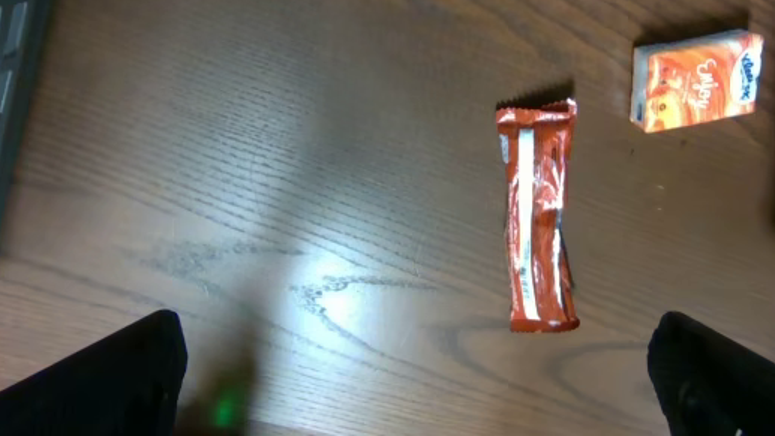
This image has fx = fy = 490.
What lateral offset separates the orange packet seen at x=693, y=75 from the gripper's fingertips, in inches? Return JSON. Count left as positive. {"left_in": -6.7}
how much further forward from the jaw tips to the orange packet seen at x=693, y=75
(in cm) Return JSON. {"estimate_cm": 22.1}
